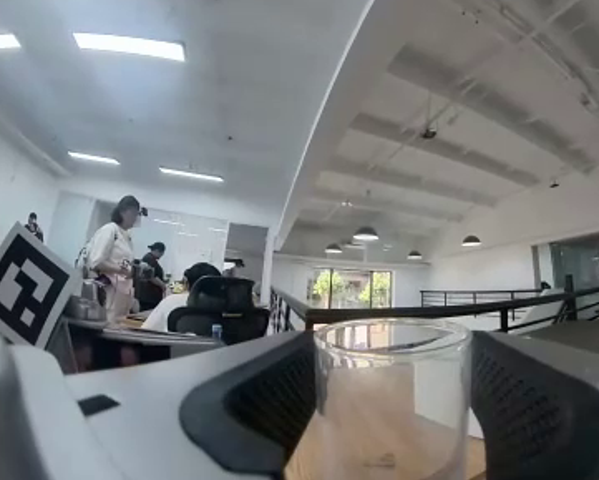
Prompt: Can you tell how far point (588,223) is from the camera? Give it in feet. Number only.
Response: 9.4

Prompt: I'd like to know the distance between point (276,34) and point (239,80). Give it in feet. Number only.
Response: 3.4

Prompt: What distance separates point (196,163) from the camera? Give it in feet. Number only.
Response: 19.8

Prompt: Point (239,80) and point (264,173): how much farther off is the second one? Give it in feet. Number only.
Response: 9.0

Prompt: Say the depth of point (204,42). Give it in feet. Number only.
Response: 8.7

